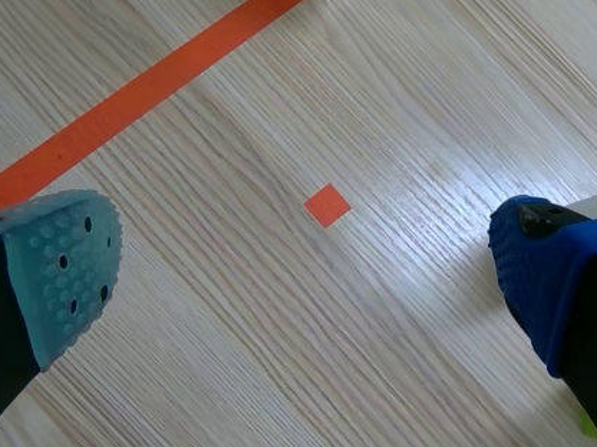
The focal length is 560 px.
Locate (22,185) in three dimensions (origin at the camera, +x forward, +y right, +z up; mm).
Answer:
(310, -145, 20)

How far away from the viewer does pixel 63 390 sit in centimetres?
29.4

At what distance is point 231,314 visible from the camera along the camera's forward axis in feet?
1.014

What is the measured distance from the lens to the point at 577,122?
352mm

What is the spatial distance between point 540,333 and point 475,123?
0.265m

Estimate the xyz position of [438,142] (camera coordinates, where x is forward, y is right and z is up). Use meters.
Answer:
(0.339, 0.087, 0.050)

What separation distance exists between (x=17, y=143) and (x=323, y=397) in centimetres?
21.3

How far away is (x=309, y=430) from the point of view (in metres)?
0.302

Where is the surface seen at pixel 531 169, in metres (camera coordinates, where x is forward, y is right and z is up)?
(0.342, 0.148, 0.034)

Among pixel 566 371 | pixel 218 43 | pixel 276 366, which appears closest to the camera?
pixel 566 371

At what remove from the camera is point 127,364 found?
299 millimetres

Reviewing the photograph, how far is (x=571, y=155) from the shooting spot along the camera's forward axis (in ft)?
1.138

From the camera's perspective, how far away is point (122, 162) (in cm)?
31.8

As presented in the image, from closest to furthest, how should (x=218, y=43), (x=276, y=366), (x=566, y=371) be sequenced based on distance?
(x=566, y=371)
(x=276, y=366)
(x=218, y=43)

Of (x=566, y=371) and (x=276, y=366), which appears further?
(x=276, y=366)

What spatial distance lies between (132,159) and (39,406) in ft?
0.437

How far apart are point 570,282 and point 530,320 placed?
1.6 cm

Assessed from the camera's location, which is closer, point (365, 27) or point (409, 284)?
point (409, 284)

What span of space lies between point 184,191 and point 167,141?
31mm

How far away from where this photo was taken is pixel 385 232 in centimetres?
32.6

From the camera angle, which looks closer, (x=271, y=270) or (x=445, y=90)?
(x=271, y=270)

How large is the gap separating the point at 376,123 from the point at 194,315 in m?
0.153

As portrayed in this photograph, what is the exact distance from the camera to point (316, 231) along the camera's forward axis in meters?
0.322
